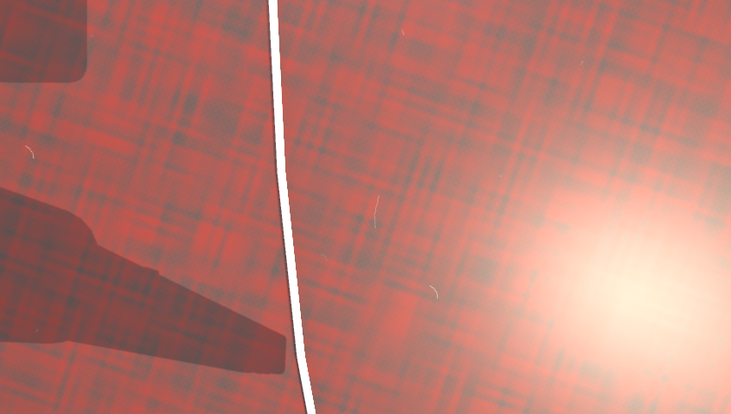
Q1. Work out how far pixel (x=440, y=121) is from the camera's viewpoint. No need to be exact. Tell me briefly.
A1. Pixel (x=440, y=121) lies at roughly 18 centimetres from the camera.

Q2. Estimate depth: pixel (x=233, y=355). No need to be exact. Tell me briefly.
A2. The z-distance from the camera to pixel (x=233, y=355) is 18 centimetres.

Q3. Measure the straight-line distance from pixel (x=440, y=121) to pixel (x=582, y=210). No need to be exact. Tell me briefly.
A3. Taking depth into account, pixel (x=440, y=121) and pixel (x=582, y=210) are 6 centimetres apart.

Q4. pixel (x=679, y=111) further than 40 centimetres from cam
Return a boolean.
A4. False

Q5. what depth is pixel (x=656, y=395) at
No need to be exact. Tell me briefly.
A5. The distance between the lens and pixel (x=656, y=395) is 18 centimetres.

